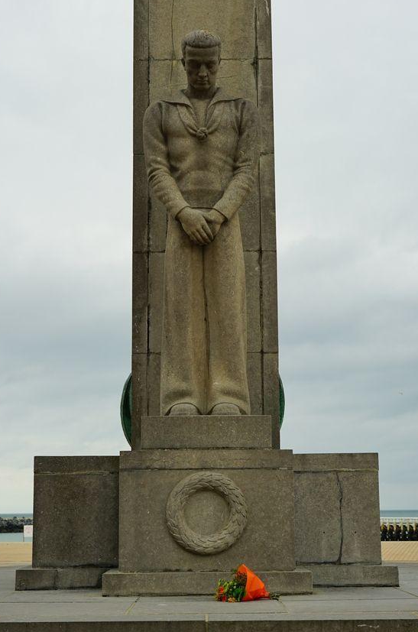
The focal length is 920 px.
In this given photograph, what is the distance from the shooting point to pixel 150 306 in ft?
33.4

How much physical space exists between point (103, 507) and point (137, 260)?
8.91ft

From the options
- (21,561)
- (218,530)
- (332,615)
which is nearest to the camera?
(332,615)

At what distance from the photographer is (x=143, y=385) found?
33.3ft

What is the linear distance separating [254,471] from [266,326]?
2294 mm

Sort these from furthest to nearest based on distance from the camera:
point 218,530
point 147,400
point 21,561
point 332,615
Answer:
point 21,561 → point 147,400 → point 218,530 → point 332,615

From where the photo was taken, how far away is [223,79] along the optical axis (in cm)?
1059

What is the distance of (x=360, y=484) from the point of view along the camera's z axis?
956cm

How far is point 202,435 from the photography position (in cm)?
850

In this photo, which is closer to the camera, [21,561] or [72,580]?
[72,580]

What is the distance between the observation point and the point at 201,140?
9.28m

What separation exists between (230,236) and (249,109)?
4.43 feet

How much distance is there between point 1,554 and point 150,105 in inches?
757

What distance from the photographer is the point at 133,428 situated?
10.2 meters

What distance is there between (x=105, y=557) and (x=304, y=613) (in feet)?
10.4

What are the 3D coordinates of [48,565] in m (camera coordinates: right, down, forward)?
(-1.61, 2.50, 9.30)

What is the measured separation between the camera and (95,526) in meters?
9.34

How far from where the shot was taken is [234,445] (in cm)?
846

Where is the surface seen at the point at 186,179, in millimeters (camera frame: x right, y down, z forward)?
(-233, -1383, 9340)

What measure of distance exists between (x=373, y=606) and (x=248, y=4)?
693 cm

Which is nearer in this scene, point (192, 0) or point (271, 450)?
point (271, 450)

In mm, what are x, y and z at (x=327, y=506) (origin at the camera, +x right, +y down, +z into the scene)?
(1226, 1968, 9548)
